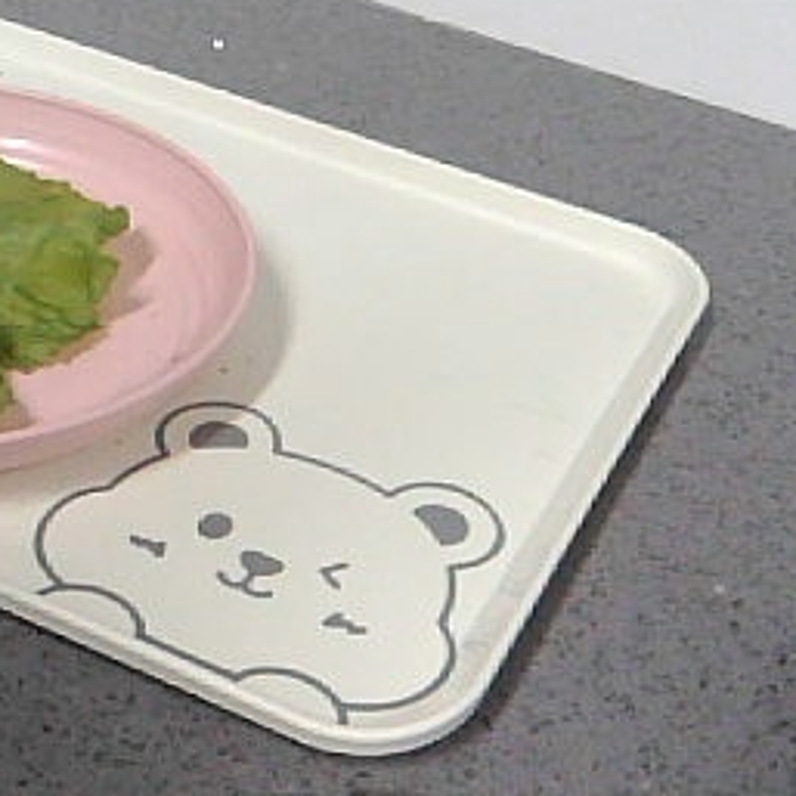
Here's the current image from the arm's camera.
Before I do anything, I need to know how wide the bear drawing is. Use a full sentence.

The width across the bear drawing works out to 10.3 centimetres.

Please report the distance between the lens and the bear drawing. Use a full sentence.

The distance from the camera to the bear drawing is 41.1 centimetres.

